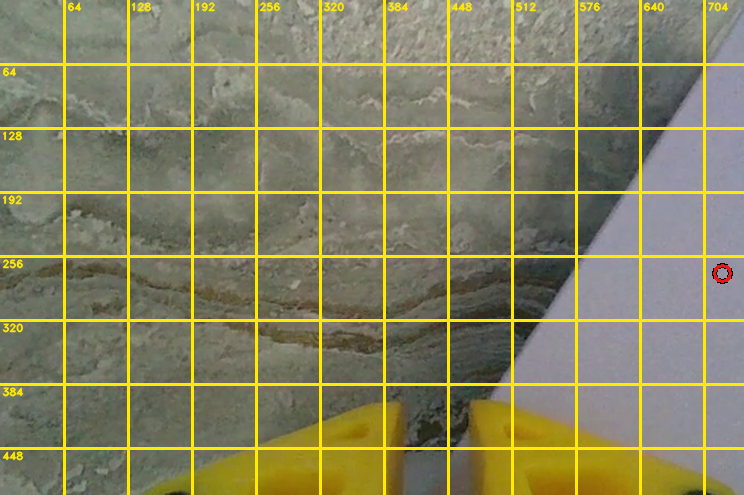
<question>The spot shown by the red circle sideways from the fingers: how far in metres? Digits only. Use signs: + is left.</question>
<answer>-0.045</answer>
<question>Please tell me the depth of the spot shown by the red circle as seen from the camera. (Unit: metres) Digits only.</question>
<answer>0.094</answer>
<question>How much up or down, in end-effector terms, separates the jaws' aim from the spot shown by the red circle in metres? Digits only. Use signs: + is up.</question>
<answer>+0.023</answer>
